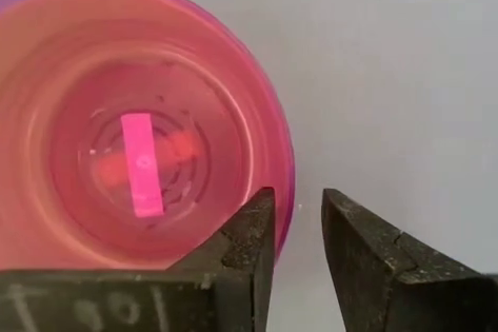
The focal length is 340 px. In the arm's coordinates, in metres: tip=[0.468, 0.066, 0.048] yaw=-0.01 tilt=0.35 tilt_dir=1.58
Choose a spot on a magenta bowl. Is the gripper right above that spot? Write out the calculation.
Magenta bowl: pixel (106, 132)
Where the gripper would land: (291, 190)
Offset right in the picture ≈ -0.072 m
Offset up in the picture ≈ 0.022 m
Picture right, in the arm's axes = (cos(yaw), sin(yaw)) = (cos(-0.01), sin(-0.01)) = (1.000, -0.010)
Picture up, in the arm's axes = (-sin(yaw), cos(yaw)) = (0.010, 1.000)
Move = offset right × picture right + offset up × picture up = -0.072 × (1.000, -0.010) + 0.022 × (0.010, 1.000) = (-0.072, 0.023) m
Goal = tip + move = (0.468, 0.066) + (-0.072, 0.023) = (0.396, 0.089) m
Distance to move = √((-0.072)² + 0.023²) = 0.076 m
Lined up (within 0.02 m)? 0.076 ≥ 0.02, so no
